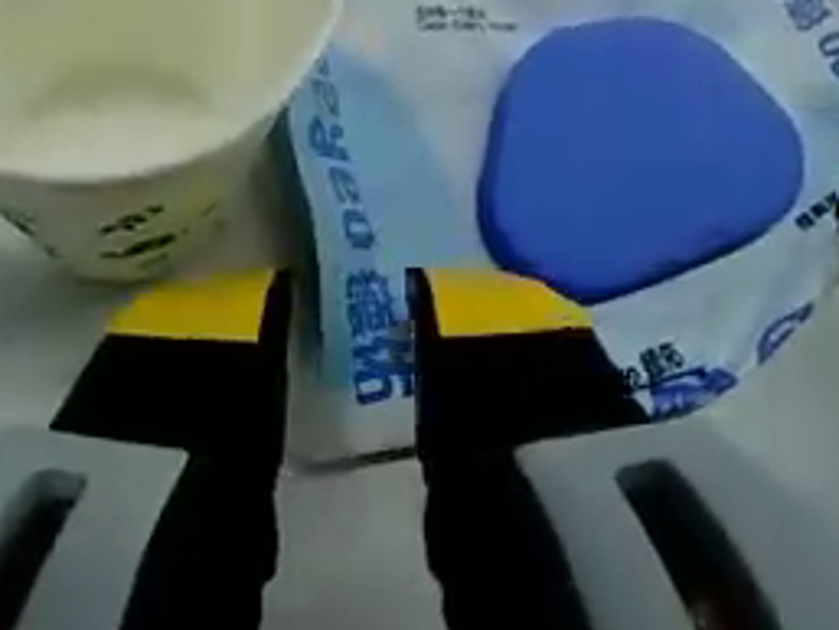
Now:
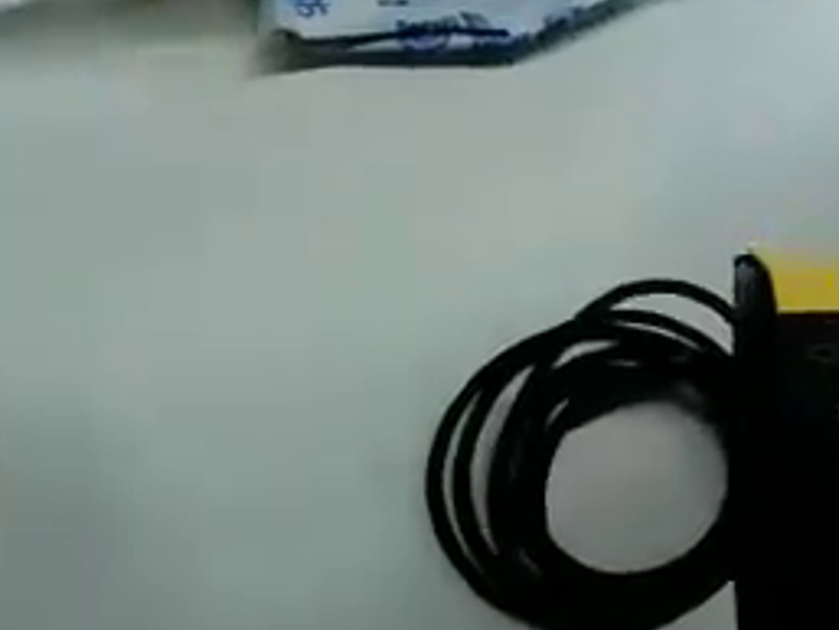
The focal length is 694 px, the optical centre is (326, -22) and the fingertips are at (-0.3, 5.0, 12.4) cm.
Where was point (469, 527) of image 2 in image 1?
out of view
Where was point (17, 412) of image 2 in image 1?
out of view
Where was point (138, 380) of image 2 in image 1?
out of view
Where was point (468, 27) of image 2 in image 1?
[651, 381]
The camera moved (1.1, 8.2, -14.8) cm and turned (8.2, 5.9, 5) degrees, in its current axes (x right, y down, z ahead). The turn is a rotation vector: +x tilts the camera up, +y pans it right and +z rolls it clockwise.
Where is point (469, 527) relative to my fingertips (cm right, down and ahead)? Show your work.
Match in image 1: out of view, so can't triangulate
Depth ≈ 13.6 cm
Right of the camera ≈ 3.7 cm
Down from the camera ≈ 14.4 cm
From the fingertips = (right, down, depth) - fingertips = (3.7, 14.4, 13.6) - (-0.3, 5.0, 12.4) = (4.0, 9.4, 1.2) cm
Between the fingers? no
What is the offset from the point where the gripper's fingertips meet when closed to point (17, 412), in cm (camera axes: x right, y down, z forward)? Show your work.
Match in image 1: out of view, so can't triangulate
Depth ≈ 14.2 cm
Right of the camera ≈ -8.1 cm
Down from the camera ≈ 11.4 cm
From the fingertips = (right, down, depth) - fingertips = (-8.1, 11.4, 14.2) - (-0.3, 5.0, 12.4) = (-7.8, 6.4, 1.8) cm
Between the fingers? no
